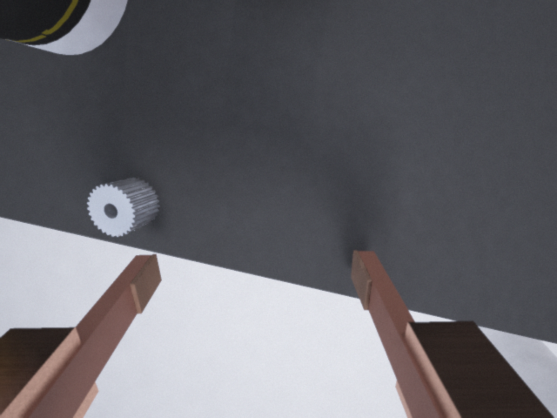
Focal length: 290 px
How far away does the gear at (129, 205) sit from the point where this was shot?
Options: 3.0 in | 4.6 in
4.6 in
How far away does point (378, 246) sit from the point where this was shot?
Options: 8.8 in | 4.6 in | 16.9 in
4.6 in
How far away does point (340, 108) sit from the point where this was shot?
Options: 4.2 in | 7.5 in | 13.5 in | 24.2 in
4.2 in
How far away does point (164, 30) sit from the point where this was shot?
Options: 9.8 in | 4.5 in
4.5 in
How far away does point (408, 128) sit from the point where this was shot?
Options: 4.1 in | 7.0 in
4.1 in
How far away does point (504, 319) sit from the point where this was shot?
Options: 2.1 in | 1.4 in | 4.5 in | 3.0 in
4.5 in
